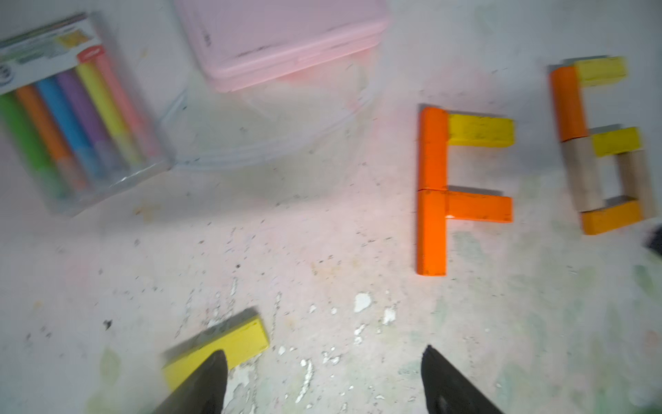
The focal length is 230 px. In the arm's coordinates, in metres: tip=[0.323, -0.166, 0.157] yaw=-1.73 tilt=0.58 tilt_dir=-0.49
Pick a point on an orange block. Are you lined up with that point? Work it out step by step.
Orange block: pixel (467, 206)
Going straight down, the gripper lands at: (294, 286)
Offset right in the image: about 0.196 m
Offset up in the image: about 0.078 m
Image right, in the arm's axes = (cos(yaw), sin(yaw)) = (cos(-1.73), sin(-1.73)) = (-0.159, -0.987)
Image up, in the arm's axes = (-sin(yaw), cos(yaw)) = (0.987, -0.159)
Move = offset right * image right + offset up * image up = 0.196 * (-0.159, -0.987) + 0.078 * (0.987, -0.159) = (0.046, -0.206) m
New position = tip + move = (0.323, -0.166) + (0.046, -0.206) = (0.369, -0.372) m
Distance to move = sqrt(0.046^2 + (-0.206)^2) = 0.211 m
Lined up (within 0.02 m)? 0.211 >= 0.02, so no
